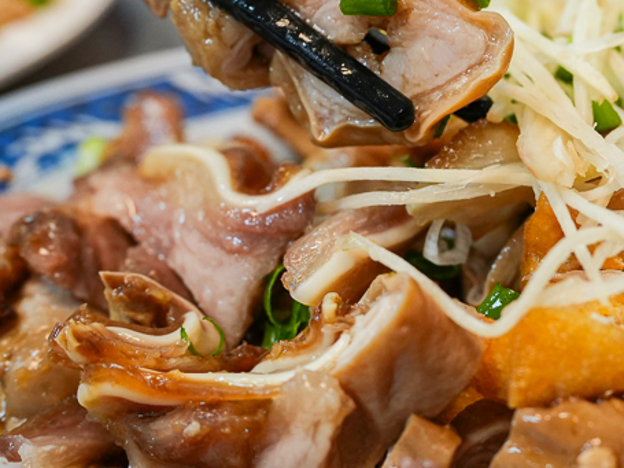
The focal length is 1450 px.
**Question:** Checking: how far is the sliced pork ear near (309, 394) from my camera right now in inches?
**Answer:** 6.7 in

